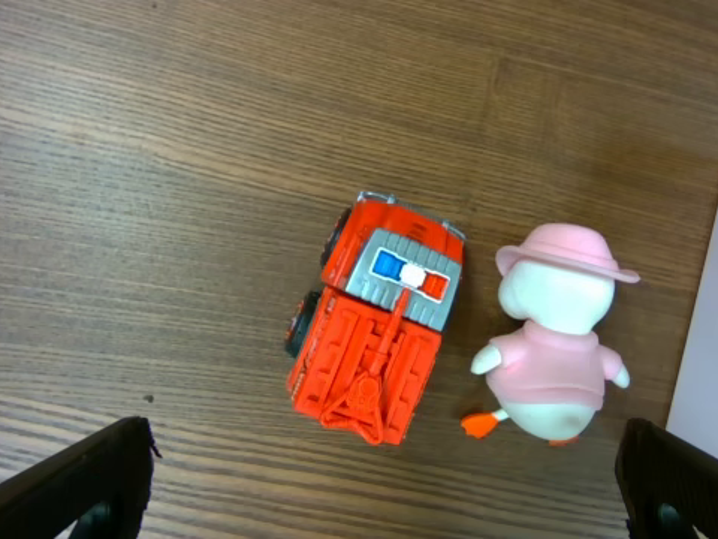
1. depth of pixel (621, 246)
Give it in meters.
about 0.264 meters
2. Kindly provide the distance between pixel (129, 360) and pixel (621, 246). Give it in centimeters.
about 26.4 centimeters
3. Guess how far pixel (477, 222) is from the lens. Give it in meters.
about 0.255 meters
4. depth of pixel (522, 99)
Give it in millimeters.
about 257 millimeters
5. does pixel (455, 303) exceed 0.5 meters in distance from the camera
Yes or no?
no
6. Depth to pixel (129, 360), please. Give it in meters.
about 0.237 meters
